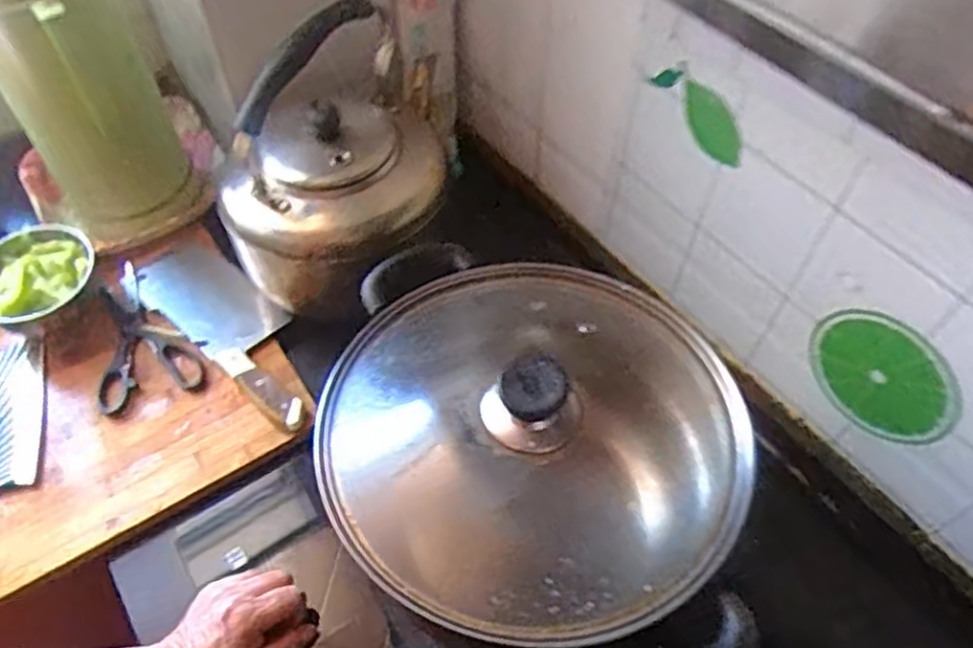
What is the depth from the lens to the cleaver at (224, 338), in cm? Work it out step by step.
Edges: (137, 266), (306, 422)
True size across the line of sight ~ 26.0 cm
Apparent size = sqrt((306 - 137)**2 + (422 - 266)**2) = 230 px
Focal length ~ 720 px
Depth = focal length * true size / apparent size = 720 * 26.0 / 230 = 81.4 cm
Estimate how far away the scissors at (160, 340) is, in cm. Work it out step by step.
Edges: (124, 262), (124, 413)
True size across the line of sight ~ 16.7 cm
Apparent size = 413 - 262 = 151 px
Depth = focal length * true size / apparent size = 720 * 16.7 / 151 = 79.6 cm
